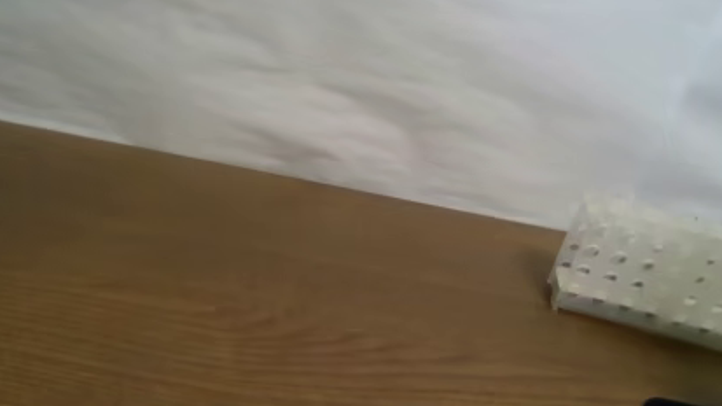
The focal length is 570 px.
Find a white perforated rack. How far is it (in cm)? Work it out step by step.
Location: (670, 275)
Edge pixels: (671, 334), (702, 225)
Apparent span = sqrt((702 - 671)^2 + (334 - 225)^2) = 113 px
True span ≈ 9.5 cm
Depth = focal length * true span / apparent span = 570 * 9.5 / 113 = 47.9 cm
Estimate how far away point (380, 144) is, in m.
0.619
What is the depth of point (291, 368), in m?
0.375
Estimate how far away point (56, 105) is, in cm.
62.9
